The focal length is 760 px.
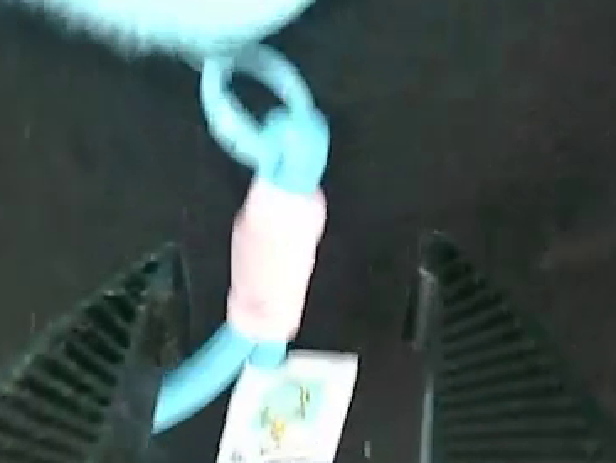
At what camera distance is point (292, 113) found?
13.9 centimetres

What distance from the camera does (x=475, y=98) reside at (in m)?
0.140

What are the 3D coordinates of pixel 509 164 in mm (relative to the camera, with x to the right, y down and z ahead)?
(38, -13, 146)

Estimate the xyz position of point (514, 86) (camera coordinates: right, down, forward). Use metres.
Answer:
(0.038, -0.027, 0.140)

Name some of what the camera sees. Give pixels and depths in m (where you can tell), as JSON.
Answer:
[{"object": "ring", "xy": [260, 111]}, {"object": "blue cord", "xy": [211, 383]}, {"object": "pink sleeve", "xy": [276, 255], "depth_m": 0.143}, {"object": "small paper tag", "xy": [292, 411]}]

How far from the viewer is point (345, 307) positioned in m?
0.160

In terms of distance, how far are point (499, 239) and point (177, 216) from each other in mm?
64

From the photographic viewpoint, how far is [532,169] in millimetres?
147

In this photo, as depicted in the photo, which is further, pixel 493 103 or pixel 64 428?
pixel 493 103

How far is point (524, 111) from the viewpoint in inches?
5.58

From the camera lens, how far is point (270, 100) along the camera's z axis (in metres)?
0.139

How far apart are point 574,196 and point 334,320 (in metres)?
0.054

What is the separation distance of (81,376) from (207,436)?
3.16 inches

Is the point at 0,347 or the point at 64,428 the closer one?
the point at 64,428

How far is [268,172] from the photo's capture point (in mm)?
139

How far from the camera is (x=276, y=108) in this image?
140 mm

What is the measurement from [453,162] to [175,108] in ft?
0.176
